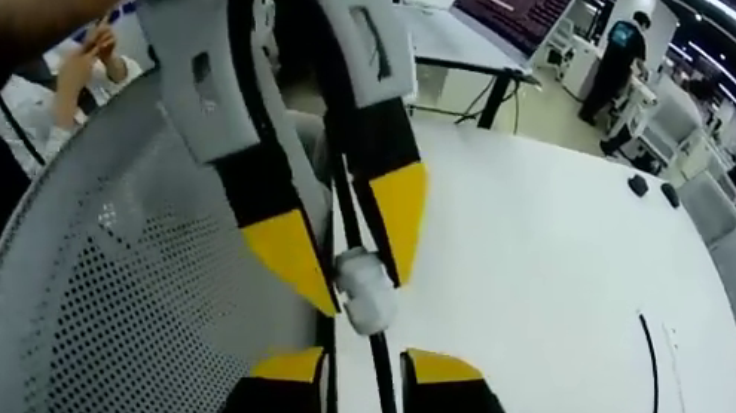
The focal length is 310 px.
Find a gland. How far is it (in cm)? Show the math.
Location: (365, 288)
Endpoints: (351, 248), (381, 332)
Span in the image = sqrt((381 - 351)**2 + (332 - 248)**2) = 89 px
Physical span ~ 3.1 cm
Distance from the camera = focal length * physical span / span in the image = 310 * 3.1 / 89 = 10.8 cm
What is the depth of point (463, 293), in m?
0.329
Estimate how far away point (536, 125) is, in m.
2.444
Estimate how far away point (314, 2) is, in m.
0.079
